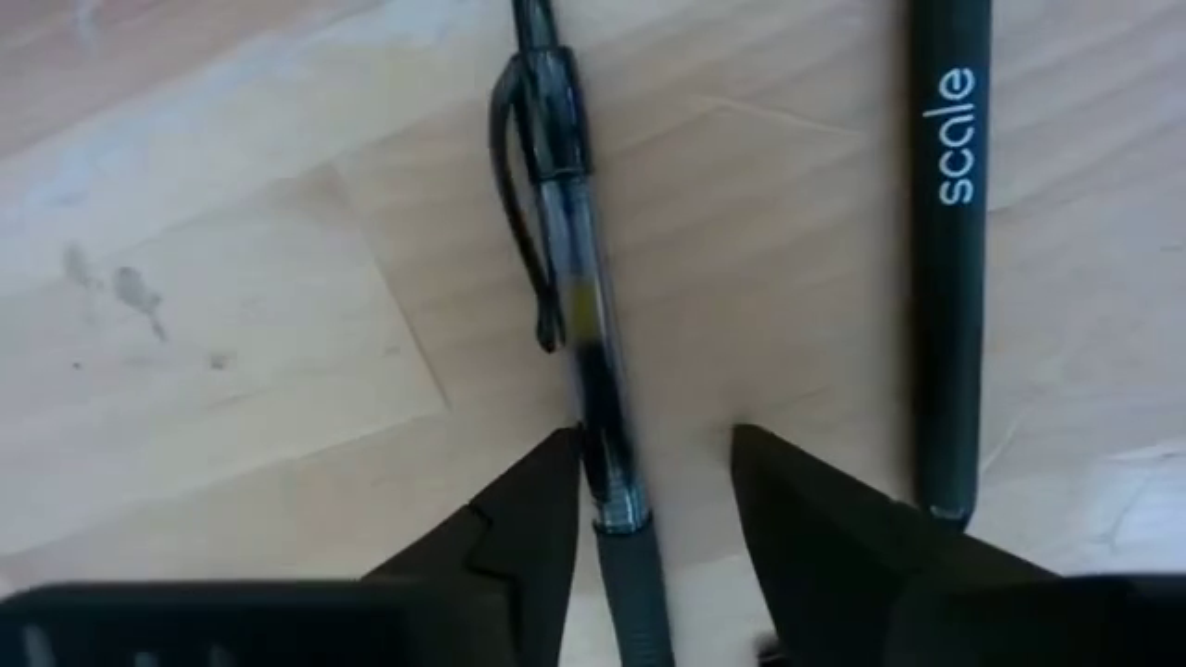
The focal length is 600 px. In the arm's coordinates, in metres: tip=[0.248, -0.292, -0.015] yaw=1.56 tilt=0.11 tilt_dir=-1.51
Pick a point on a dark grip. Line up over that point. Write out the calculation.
Dark grip: pixel (636, 590)
Spot straight below the gripper: (653, 444)
Offset right in the image ≈ -0.002 m
Offset up in the image ≈ -0.015 m
Image right, in the arm's axes = (cos(yaw), sin(yaw)) = (cos(1.56), sin(1.56)) = (0.011, 1.000)
Image up, in the arm's axes = (-sin(yaw), cos(yaw)) = (-1.000, 0.011)
Move = offset right * image right + offset up * image up = -0.002 * (0.011, 1.000) + (-0.015) * (-1.000, 0.011) = (0.015, -0.002) m
Target = tip + move = (0.248, -0.292) + (0.015, -0.002) = (0.263, -0.294) m
Length of the move = sqrt(0.015^2 + (-0.002)^2) = 0.015 m
Lined up before the move (within 0.02 m)? 0.015 < 0.02, so yes
